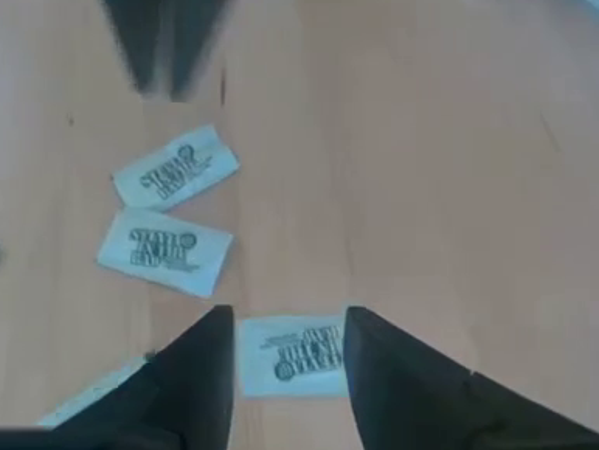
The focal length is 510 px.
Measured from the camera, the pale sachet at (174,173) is 26.7cm away.
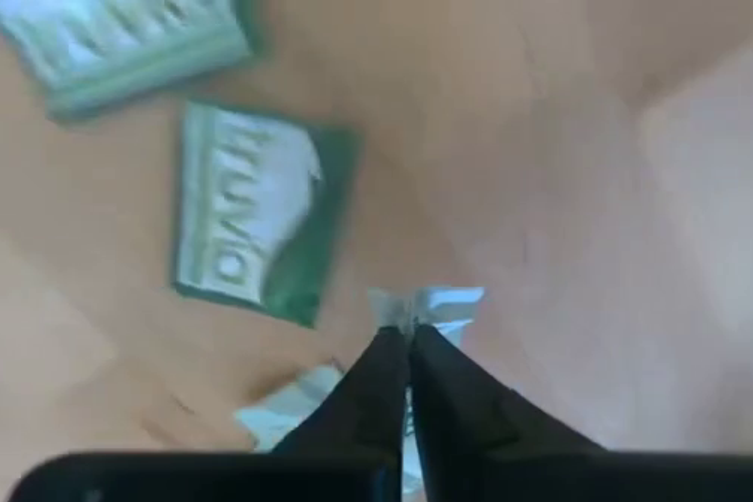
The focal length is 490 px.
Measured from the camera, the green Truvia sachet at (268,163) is 11.0cm away.
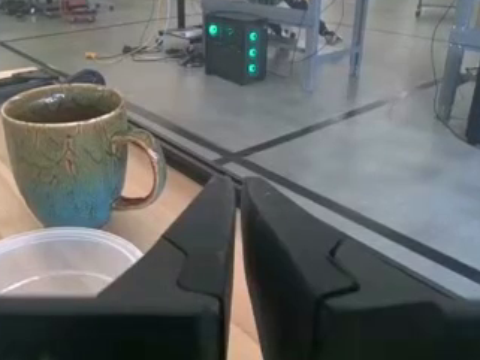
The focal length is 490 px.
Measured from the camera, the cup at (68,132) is 36.1cm away.
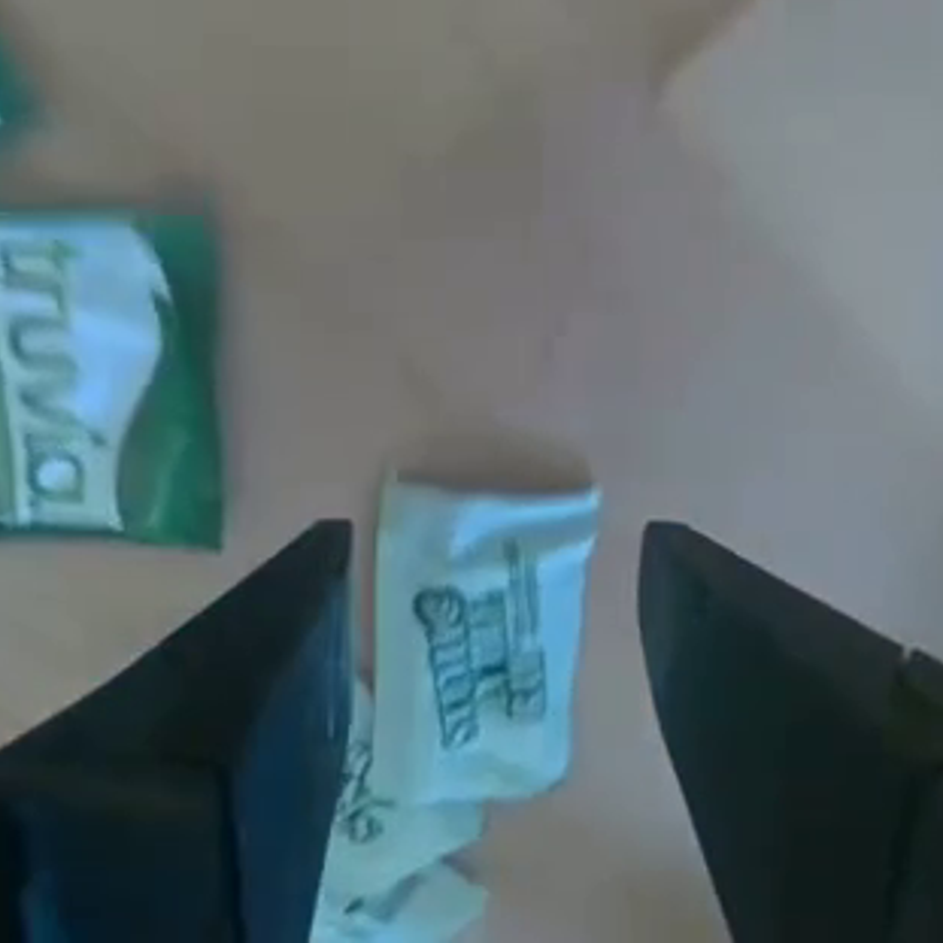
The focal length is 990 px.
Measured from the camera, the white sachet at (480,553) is 15.5cm away.
